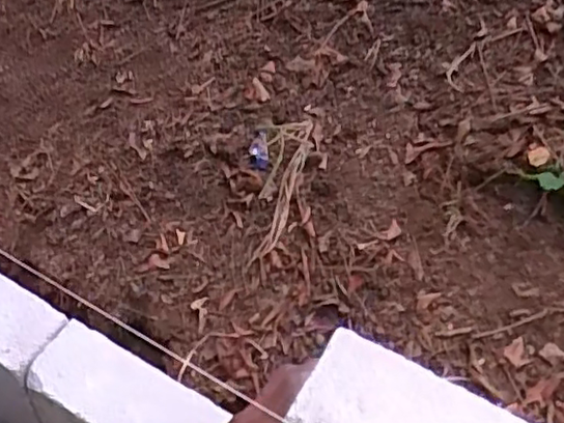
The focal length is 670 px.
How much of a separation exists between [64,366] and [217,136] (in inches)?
14.32

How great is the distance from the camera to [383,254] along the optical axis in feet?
2.532

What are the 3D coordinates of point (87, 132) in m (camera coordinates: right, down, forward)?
(-0.268, -0.109, 0.895)

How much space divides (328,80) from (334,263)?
0.249m

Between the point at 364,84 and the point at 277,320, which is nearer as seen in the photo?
the point at 277,320

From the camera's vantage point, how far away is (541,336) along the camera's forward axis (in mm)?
723

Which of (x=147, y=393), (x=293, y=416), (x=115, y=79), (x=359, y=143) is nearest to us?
(x=293, y=416)

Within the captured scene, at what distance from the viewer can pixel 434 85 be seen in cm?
85.5

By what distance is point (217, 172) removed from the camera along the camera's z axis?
2.760ft

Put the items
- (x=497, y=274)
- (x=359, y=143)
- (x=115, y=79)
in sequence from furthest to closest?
1. (x=115, y=79)
2. (x=359, y=143)
3. (x=497, y=274)

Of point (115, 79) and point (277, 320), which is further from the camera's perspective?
point (115, 79)

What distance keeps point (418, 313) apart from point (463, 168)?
0.592 ft

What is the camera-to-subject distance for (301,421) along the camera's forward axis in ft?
1.247

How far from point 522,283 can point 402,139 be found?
21.5 centimetres

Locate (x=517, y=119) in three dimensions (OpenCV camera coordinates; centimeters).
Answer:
(26.7, -10.6, 79.2)

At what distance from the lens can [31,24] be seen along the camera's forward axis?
3.248 feet

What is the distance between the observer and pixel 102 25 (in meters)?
0.955

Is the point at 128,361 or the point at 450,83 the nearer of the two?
the point at 128,361

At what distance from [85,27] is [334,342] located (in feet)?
2.364

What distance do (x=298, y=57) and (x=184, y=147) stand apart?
0.199 meters

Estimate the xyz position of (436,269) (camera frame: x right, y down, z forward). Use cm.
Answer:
(16.7, 6.2, 75.6)

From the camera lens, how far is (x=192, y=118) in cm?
87.8

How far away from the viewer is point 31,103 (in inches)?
36.20
